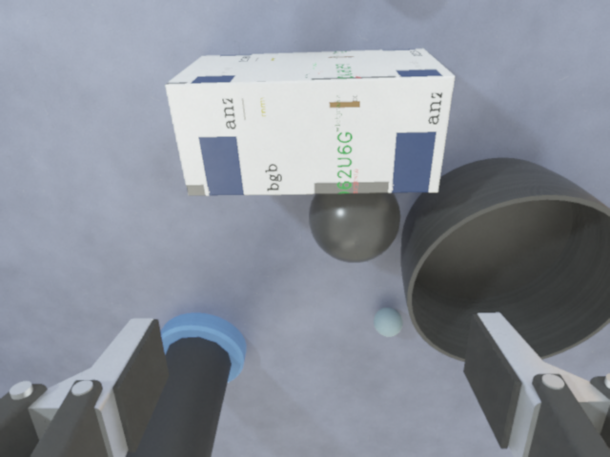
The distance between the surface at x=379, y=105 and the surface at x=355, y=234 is 9.1 cm.
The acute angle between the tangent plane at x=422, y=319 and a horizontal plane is 88 deg.
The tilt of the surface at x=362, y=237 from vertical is 81 deg.
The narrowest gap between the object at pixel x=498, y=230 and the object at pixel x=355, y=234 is 1.0 cm.
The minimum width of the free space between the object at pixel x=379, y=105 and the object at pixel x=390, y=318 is 15.6 cm.
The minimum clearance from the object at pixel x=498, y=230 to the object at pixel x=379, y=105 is 2.9 cm.
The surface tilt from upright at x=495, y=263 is 90 deg.
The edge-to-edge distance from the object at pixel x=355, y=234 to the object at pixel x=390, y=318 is 8.5 cm.
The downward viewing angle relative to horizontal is 58 deg.
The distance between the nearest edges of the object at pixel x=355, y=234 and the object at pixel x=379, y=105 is 1.1 cm.
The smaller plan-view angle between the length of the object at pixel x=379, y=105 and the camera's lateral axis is 2 deg.
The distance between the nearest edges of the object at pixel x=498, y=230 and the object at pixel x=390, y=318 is 3.2 cm.
